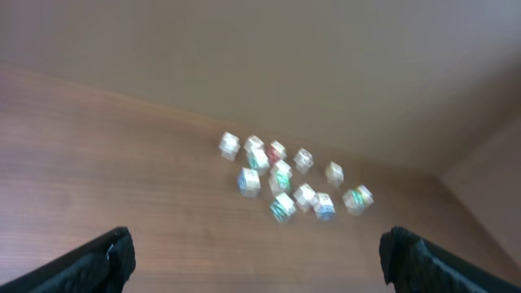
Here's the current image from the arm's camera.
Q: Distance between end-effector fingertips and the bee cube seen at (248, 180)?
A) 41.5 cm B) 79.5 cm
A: A) 41.5 cm
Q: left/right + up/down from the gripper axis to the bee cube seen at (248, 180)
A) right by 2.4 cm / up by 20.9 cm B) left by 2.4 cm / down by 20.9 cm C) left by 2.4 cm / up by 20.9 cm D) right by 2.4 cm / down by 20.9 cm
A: B) left by 2.4 cm / down by 20.9 cm
